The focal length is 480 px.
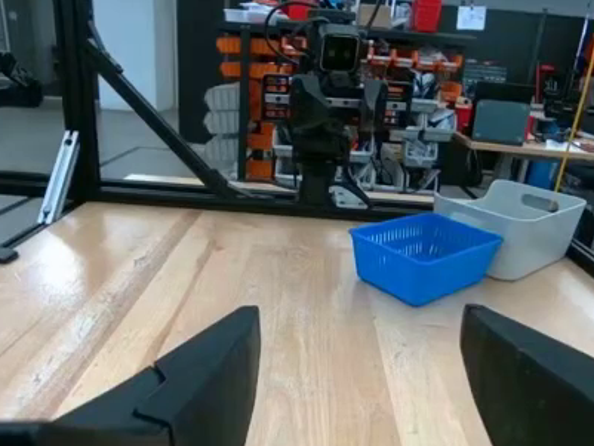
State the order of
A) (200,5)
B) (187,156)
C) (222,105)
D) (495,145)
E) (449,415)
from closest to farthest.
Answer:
(449,415) → (187,156) → (495,145) → (222,105) → (200,5)

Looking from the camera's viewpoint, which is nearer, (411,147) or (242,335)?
(242,335)

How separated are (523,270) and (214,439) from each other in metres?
0.57

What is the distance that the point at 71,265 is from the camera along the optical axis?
53.3 cm

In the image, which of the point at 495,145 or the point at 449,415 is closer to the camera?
the point at 449,415

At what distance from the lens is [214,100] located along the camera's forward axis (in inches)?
113.90

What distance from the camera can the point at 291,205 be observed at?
0.75 m

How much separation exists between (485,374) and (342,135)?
63.5cm

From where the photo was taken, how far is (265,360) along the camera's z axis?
388mm

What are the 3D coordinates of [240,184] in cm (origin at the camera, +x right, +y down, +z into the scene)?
(-9.9, -6.7, 85.4)

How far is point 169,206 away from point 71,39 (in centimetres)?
26.6

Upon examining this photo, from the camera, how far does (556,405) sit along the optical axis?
6.8 cm

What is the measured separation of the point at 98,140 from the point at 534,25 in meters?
4.81

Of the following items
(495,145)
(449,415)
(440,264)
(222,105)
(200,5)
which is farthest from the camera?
(200,5)

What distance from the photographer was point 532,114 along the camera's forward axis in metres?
2.40

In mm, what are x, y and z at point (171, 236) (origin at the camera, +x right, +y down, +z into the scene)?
(-165, 18, 634)

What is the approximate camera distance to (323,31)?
1.891ft

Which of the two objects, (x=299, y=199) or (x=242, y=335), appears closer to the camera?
(x=242, y=335)

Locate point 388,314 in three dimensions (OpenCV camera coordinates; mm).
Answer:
(92, 92, 473)

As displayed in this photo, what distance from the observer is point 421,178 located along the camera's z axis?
2.41 meters

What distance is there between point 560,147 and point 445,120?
57.3cm

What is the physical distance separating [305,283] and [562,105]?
2.87m

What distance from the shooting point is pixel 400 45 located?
7.445ft
